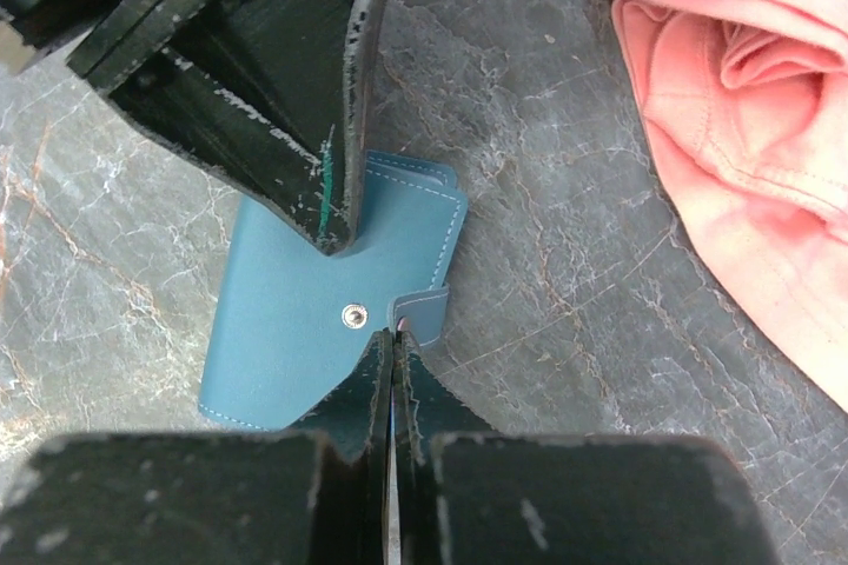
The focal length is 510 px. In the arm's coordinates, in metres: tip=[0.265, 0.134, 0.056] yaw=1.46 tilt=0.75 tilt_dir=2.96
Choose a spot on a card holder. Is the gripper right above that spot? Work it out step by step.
Card holder: at (306, 303)
Going straight down, the gripper lands at: (389, 320)
Error right in the image: about -0.028 m
Error up in the image: about 0.007 m
Image right, in the arm's axes = (cos(yaw), sin(yaw)) = (cos(1.46), sin(1.46)) = (0.111, 0.994)
Image up, in the arm's axes = (-sin(yaw), cos(yaw)) = (-0.994, 0.111)
Move = error right * image right + error up * image up = -0.028 * (0.111, 0.994) + 0.007 * (-0.994, 0.111) = (-0.010, -0.027) m
Target = tip + move = (0.265, 0.134) + (-0.010, -0.027) = (0.255, 0.107) m
Length of the move = sqrt((-0.010)^2 + (-0.027)^2) = 0.029 m
Lined up (within 0.02 m)? 0.029 >= 0.02, so no
